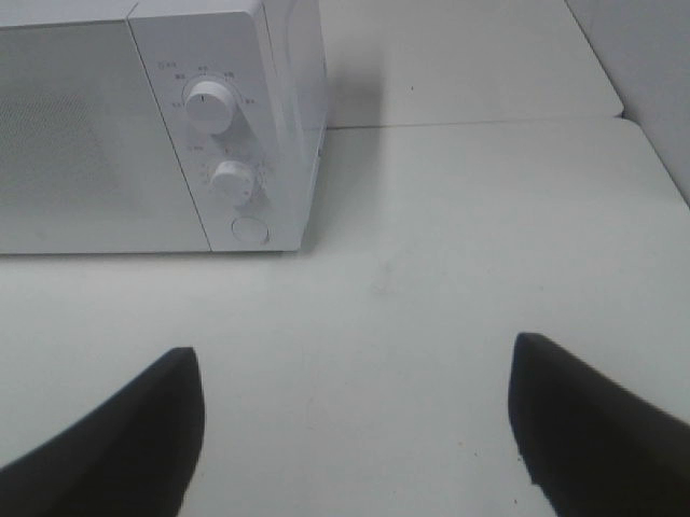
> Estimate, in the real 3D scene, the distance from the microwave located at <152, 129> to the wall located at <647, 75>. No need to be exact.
Roughly 56 cm.
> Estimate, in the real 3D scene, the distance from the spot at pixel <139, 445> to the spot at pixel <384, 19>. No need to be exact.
Roughly 99 cm.
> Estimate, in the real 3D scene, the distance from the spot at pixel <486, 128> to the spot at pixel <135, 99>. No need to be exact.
Roughly 45 cm.
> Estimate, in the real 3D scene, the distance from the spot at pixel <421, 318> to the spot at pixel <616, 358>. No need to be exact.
Roughly 16 cm.
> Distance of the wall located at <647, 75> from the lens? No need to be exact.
Roughly 64 cm.
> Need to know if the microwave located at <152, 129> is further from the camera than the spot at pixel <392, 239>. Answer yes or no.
No.
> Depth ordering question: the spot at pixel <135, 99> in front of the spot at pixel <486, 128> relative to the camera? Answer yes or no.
Yes.
